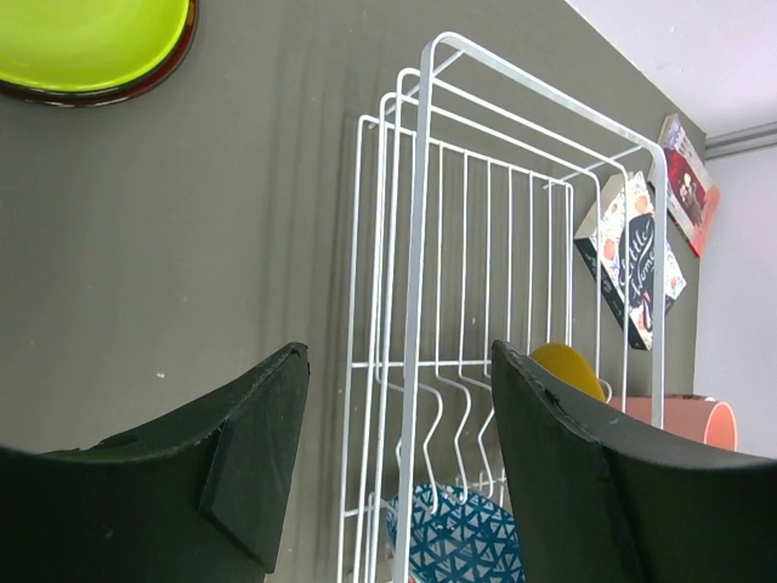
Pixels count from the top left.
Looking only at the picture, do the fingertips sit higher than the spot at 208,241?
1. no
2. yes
1

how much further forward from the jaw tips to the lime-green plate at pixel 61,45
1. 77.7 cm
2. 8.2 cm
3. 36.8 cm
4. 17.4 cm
4

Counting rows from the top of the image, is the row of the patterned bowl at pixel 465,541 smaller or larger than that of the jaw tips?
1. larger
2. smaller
1

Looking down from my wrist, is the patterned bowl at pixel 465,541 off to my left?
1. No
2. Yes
1

